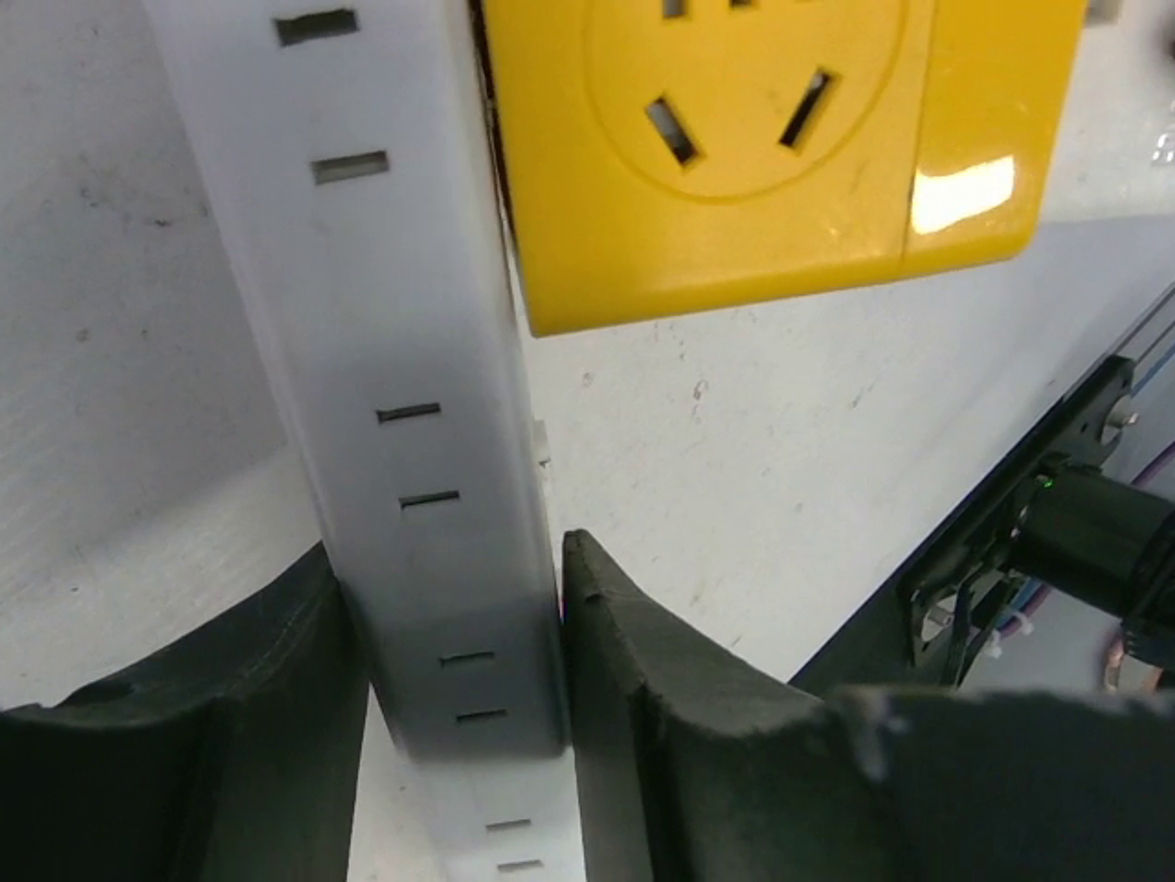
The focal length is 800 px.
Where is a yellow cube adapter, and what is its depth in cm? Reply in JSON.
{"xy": [768, 147], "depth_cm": 8.3}
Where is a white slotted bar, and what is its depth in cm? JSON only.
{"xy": [325, 90], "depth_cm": 8.2}
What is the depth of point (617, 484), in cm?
23.4
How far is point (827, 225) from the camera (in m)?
0.086
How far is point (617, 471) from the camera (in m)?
0.232
